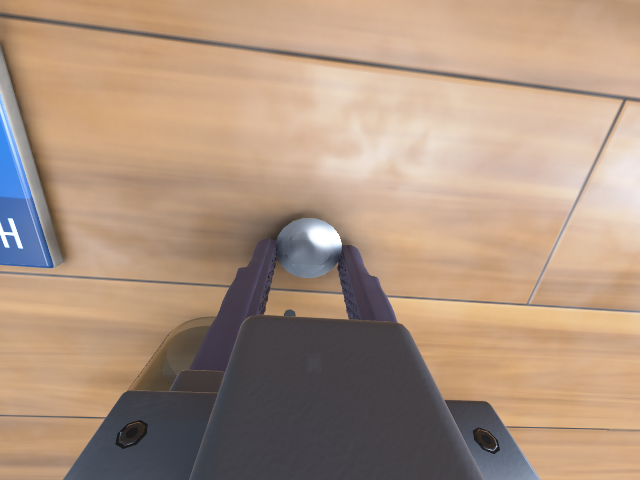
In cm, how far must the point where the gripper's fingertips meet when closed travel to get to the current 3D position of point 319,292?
3.7

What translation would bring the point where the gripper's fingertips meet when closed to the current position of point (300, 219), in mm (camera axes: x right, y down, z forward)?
(-4, -21, -15)

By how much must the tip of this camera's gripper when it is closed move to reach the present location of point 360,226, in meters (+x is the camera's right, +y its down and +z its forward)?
(0.034, -0.018, 0.005)

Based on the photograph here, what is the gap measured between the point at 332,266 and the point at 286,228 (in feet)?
0.122

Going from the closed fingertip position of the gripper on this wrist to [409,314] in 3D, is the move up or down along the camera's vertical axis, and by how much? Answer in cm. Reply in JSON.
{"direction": "down", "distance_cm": 4.7}

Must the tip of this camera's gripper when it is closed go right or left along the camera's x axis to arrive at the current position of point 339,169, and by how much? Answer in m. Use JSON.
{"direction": "right", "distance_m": 0.019}

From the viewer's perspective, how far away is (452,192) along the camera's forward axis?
6.58 inches

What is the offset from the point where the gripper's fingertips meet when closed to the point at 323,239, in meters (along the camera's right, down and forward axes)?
(0.010, -0.009, -0.014)

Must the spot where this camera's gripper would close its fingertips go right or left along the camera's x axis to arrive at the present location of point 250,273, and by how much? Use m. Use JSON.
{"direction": "left", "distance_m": 0.024}

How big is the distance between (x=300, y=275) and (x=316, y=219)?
0.123 feet

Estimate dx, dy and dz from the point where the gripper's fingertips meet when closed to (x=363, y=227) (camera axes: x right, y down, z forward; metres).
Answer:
(0.036, -0.017, 0.005)

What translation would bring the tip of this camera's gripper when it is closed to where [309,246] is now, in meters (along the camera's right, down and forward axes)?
(0.001, -0.005, -0.012)

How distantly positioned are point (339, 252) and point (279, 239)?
0.037 metres

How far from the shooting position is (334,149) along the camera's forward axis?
6.07 inches

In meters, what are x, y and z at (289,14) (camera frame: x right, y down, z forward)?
(-0.015, -0.109, 0.129)

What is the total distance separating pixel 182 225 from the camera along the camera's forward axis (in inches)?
6.59

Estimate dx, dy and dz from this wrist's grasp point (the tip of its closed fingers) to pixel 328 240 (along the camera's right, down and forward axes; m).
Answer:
(0.012, -0.009, -0.013)

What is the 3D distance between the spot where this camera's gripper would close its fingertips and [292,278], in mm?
27

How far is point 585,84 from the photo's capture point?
147mm

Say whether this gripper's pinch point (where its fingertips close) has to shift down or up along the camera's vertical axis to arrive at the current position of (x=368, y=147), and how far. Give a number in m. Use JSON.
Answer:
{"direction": "up", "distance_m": 0.062}
